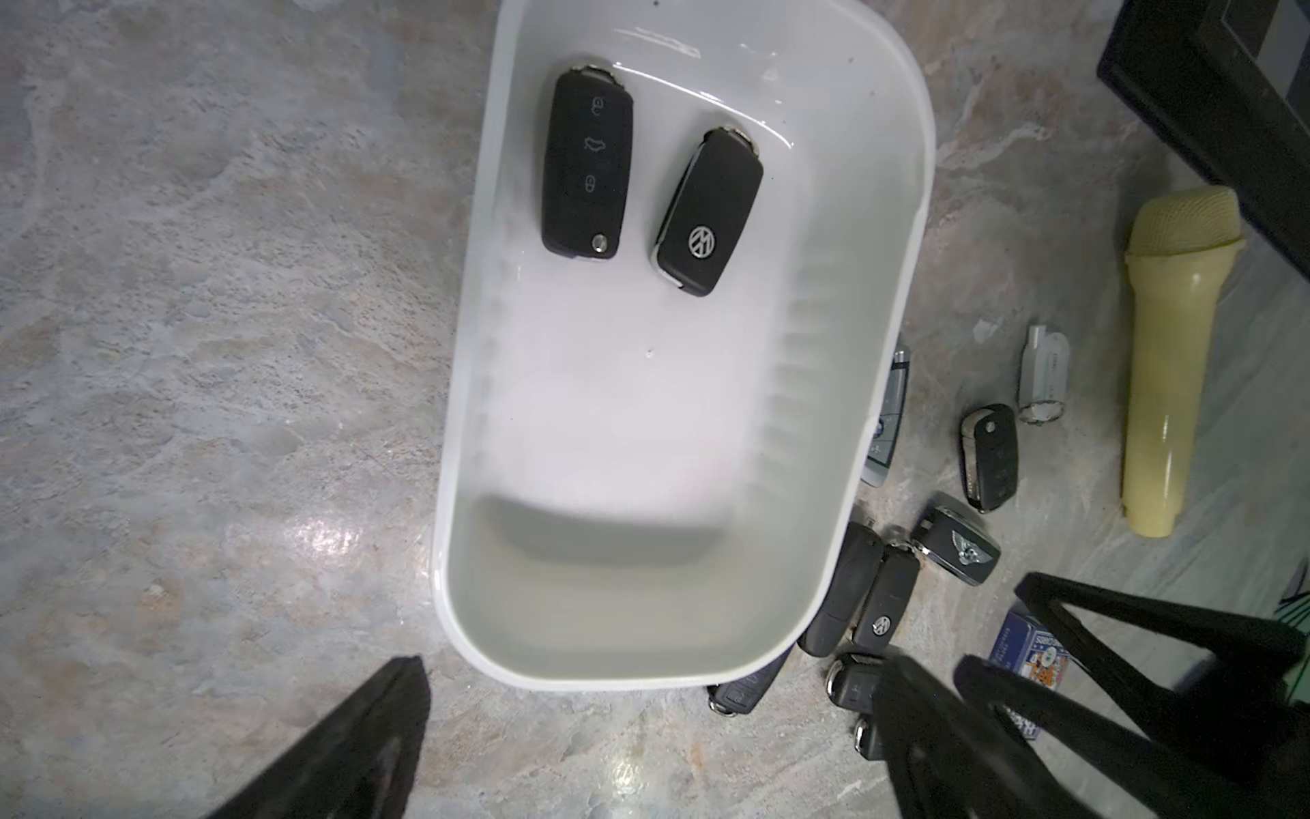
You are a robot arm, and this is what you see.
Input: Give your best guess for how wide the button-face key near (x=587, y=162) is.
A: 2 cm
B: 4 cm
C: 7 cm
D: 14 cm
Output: B: 4 cm
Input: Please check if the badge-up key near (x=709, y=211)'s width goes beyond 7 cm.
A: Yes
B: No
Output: B: No
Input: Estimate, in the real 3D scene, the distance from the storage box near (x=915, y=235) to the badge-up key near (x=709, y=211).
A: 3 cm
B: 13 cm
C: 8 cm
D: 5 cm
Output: C: 8 cm
